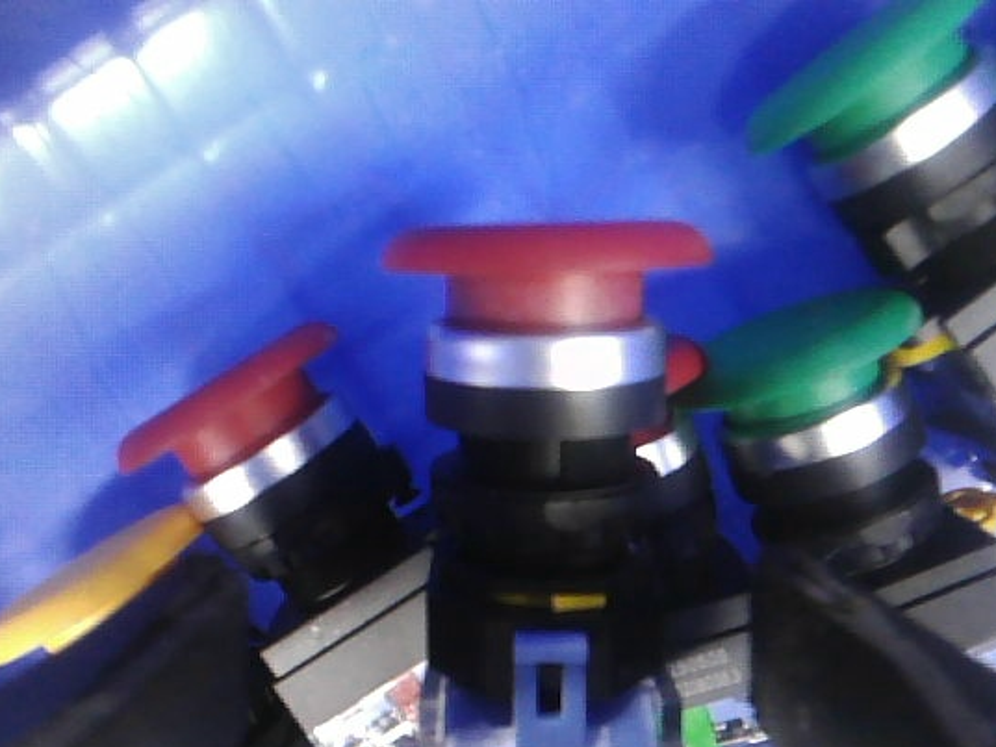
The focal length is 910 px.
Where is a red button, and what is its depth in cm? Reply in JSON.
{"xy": [266, 397], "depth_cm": 13.1}
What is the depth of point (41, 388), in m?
0.16
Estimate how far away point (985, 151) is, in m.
0.13
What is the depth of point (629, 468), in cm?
10.5
